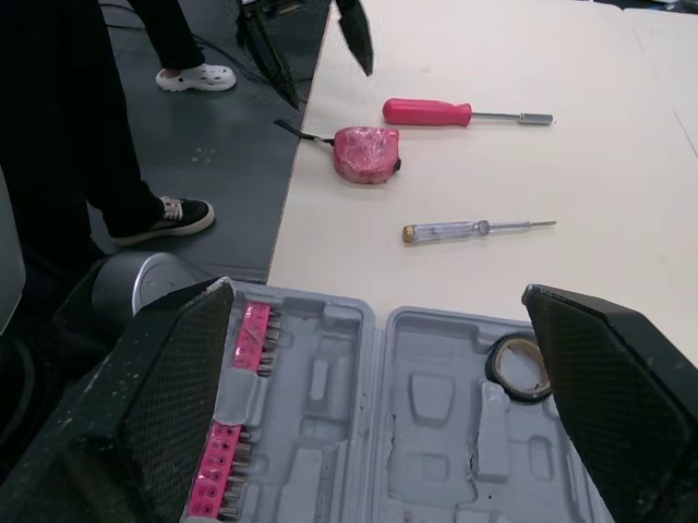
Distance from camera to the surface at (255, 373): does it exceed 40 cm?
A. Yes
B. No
B. No
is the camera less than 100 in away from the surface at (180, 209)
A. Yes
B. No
A. Yes
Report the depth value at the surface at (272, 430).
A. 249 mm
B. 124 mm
A. 249 mm
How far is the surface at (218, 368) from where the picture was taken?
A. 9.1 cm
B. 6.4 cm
A. 9.1 cm
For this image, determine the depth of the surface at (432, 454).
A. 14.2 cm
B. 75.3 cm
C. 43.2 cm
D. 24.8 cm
D. 24.8 cm
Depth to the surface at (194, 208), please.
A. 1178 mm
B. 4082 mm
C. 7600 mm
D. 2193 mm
A. 1178 mm
